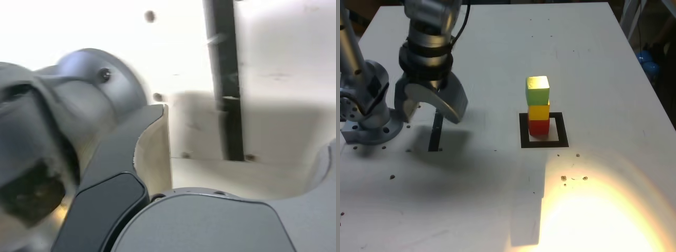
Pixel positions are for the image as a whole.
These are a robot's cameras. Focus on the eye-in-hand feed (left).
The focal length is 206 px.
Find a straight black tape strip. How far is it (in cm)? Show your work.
Location: (225, 69)
Edge pixels: (213, 81), (238, 79)
Size in the image = sqrt((238 - 213)^2 + (81 - 79)^2) = 25 px
Physical size: about 1.9 cm
Depth = focal length * physical size / size in the image = 206 * 1.9 / 25 = 15.7 cm
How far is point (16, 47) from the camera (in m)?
0.21
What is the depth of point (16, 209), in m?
0.12
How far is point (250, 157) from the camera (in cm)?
19.3
